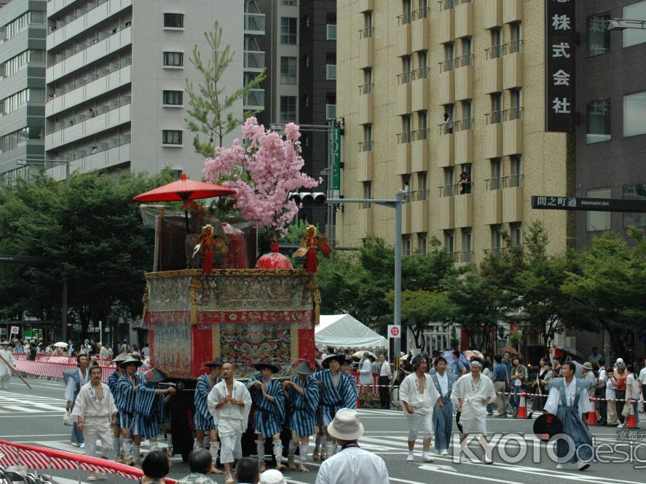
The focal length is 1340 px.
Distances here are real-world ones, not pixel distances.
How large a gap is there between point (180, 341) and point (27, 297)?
44.8 meters

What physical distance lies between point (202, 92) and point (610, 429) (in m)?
15.2

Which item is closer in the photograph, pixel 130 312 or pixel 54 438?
pixel 54 438

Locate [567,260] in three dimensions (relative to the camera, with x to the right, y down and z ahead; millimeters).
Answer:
(8204, 610, 45047)

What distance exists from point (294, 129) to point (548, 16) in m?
30.0

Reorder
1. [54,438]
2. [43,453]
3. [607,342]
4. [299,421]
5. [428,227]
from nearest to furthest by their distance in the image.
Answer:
[43,453] < [299,421] < [54,438] < [607,342] < [428,227]

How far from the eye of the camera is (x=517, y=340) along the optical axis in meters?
51.5

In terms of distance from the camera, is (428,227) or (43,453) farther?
(428,227)

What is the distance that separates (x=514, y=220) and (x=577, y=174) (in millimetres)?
4045

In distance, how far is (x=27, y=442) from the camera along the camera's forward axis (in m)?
25.4

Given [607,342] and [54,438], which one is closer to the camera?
[54,438]

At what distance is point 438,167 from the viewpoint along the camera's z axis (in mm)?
61271

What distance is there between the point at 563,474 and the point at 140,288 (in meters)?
43.4

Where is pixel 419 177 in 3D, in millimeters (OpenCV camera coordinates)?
(4508, -3006, 63023)

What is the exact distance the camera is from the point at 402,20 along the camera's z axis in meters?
64.0

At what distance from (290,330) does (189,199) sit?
9.07 ft

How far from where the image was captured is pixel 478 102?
58.3 meters

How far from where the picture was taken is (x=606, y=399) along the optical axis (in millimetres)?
33362

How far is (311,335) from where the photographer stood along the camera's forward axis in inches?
877

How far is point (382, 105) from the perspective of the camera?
65620 mm

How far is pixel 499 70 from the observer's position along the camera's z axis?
56424 mm

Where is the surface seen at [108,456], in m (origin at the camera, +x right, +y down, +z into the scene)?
(-3.31, 3.31, 20.69)

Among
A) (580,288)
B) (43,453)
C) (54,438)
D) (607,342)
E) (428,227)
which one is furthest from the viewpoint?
(428,227)
